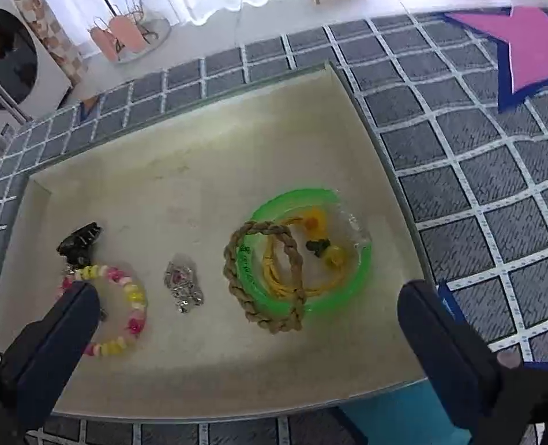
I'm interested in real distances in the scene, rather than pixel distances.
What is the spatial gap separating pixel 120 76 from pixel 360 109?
1.651m

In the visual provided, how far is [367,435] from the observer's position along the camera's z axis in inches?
5.76

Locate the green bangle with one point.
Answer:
[349, 286]

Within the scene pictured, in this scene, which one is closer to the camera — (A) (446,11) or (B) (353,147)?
(B) (353,147)

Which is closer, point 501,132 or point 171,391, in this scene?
point 171,391

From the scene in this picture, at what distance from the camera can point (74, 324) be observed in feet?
0.282

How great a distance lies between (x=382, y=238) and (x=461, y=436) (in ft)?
0.389

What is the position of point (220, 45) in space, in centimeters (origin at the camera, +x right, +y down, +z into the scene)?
(-22.9, -76.8, 139.9)

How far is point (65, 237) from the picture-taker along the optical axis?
0.259 m

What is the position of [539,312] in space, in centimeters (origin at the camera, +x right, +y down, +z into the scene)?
(14.3, 5.3, 14.7)

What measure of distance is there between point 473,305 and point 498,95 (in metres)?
0.163

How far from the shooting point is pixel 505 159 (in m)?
0.193

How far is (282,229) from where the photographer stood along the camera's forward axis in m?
0.182

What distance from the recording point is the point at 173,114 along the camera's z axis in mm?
254

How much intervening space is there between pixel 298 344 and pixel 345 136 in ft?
0.456

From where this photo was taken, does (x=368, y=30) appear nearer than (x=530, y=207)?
No

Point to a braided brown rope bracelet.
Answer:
(251, 292)

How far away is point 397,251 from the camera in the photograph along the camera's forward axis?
187mm

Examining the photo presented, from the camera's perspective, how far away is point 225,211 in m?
0.230
